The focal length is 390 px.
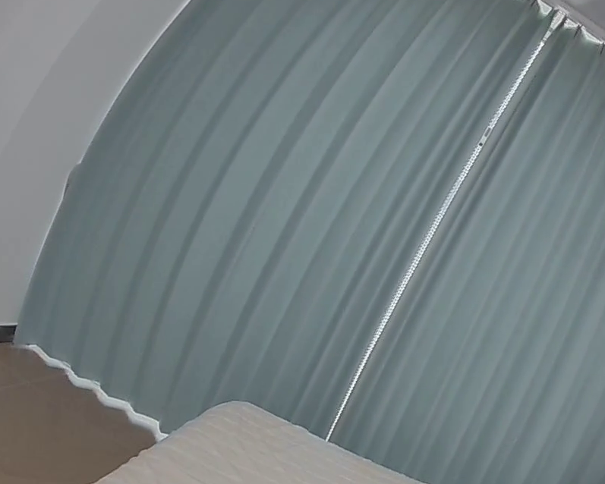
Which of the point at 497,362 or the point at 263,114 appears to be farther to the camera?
the point at 263,114

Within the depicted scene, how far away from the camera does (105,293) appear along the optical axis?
1.90 metres

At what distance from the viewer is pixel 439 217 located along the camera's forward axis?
1703 mm

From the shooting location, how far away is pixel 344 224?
69.42 inches

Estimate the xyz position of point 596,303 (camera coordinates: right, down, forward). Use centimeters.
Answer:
(137.2, 23.6, 150.7)

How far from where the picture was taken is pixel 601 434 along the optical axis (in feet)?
4.52

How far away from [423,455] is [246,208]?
1.35m

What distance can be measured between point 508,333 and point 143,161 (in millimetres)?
1880

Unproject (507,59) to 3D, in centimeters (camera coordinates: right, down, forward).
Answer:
(93.8, -99.0, 181.0)

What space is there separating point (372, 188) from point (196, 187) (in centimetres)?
78.5

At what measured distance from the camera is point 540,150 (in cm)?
169.3

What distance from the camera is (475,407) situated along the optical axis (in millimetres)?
1514

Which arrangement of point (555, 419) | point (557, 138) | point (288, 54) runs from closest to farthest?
point (555, 419) < point (557, 138) < point (288, 54)

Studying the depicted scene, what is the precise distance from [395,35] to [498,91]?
0.57 meters

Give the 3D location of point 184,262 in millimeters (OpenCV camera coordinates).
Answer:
(-525, 78, 1856)

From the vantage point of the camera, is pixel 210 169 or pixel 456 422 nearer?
pixel 456 422

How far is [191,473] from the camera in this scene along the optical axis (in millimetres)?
824

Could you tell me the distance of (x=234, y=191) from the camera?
1.88 metres

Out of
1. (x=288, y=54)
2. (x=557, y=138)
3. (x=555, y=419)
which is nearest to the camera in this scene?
(x=555, y=419)

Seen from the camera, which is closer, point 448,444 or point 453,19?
point 448,444

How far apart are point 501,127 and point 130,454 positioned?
2.17m

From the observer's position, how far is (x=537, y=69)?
5.847 feet

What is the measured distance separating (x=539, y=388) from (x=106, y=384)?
204.3 centimetres
